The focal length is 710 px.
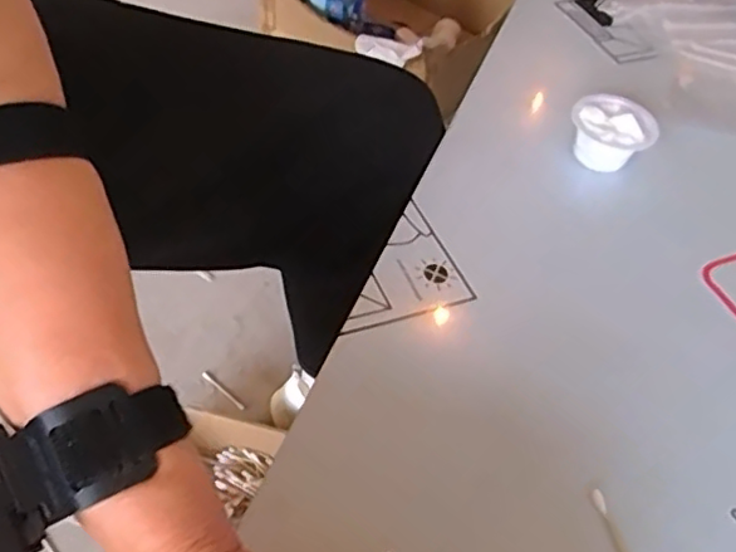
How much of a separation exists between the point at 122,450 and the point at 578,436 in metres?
0.231

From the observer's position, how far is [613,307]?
42.4 cm

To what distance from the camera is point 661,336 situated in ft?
1.347

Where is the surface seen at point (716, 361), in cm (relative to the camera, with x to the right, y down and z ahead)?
(18.6, 4.7, 40.1)

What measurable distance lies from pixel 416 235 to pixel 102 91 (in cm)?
22.2

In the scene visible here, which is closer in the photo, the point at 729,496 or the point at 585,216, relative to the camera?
the point at 729,496

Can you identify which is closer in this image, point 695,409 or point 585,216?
point 695,409

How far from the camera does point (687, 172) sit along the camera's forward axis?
0.501 m

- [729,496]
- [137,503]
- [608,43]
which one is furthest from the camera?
[608,43]

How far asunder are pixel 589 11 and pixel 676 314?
1.026ft

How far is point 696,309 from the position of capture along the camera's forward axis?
424 millimetres

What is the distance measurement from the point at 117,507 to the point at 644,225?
0.366 meters

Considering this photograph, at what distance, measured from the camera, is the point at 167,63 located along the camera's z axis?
1.459 feet

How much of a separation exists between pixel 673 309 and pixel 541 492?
0.490 ft

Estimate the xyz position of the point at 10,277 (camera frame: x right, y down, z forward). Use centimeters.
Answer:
(-12.1, 0.0, 23.1)

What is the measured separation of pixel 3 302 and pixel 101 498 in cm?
7.4

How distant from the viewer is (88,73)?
440 mm

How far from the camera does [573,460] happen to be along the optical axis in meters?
0.352

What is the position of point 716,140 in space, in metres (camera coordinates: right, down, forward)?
(0.238, -0.093, 0.518)

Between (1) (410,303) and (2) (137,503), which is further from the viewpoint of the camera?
(1) (410,303)

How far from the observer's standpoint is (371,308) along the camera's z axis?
0.391 m

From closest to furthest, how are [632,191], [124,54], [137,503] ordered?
[137,503] → [124,54] → [632,191]

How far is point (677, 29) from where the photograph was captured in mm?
602
